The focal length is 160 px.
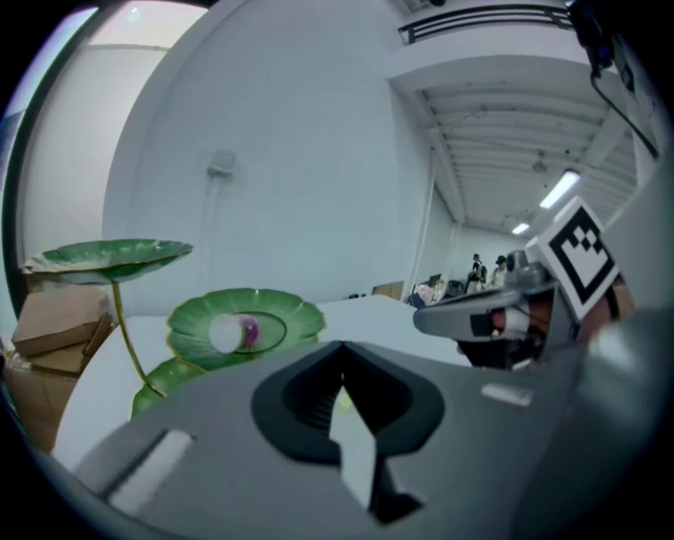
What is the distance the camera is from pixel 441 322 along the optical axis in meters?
0.122

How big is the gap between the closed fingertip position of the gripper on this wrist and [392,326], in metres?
0.536

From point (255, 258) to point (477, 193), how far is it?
4.059 metres

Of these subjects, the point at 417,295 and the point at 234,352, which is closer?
the point at 234,352

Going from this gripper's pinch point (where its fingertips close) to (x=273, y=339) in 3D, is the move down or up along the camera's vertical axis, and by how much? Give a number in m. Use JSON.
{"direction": "down", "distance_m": 0.041}

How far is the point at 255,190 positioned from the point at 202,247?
0.271 m

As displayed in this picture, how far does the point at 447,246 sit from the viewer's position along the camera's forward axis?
388.8 centimetres

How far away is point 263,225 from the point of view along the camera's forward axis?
56.7 centimetres

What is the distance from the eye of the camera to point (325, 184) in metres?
0.711

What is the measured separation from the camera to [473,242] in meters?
3.953

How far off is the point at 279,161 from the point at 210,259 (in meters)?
0.447

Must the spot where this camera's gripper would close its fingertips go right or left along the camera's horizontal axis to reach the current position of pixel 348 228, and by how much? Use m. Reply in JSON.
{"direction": "right", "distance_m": 0.047}

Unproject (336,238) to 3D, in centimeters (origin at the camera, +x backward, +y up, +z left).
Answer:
(-84.0, 13.9, 0.9)

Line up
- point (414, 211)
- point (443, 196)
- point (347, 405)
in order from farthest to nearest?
point (443, 196)
point (414, 211)
point (347, 405)

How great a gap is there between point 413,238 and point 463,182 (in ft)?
7.359

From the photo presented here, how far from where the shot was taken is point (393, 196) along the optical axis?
1.153 metres

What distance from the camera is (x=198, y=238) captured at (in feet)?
1.375

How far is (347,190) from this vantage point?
810 mm

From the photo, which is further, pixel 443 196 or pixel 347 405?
pixel 443 196

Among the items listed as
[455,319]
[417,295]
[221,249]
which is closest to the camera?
[455,319]

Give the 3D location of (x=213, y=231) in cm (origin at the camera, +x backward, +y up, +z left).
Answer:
(-44.9, 11.2, 41.9)

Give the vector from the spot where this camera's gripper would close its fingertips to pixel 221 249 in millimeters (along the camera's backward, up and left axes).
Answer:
(-370, 107, 413)

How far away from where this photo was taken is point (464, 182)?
7.851ft

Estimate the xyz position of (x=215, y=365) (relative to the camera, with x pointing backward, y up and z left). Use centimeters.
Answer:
(-11.4, -9.6, 11.7)

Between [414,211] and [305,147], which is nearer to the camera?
[305,147]

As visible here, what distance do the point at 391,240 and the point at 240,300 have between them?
121.7 cm

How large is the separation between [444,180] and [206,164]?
318.3 centimetres
